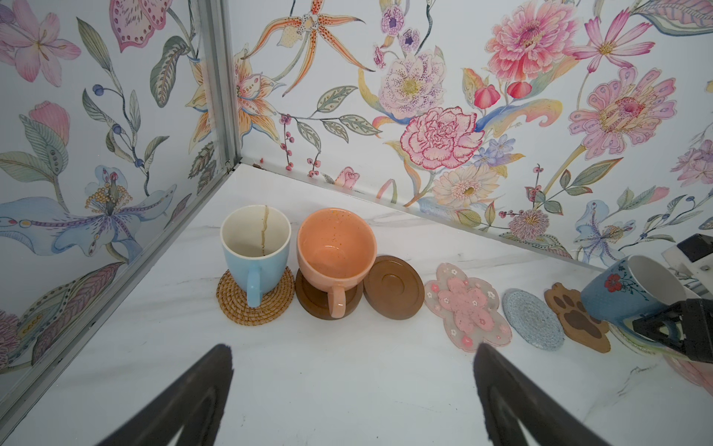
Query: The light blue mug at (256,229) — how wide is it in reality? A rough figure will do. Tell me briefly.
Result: About 7 centimetres.
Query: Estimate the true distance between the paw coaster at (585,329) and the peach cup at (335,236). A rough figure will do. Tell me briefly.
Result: approx 49 centimetres
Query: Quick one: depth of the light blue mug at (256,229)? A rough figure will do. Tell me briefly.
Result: Around 36 centimetres.
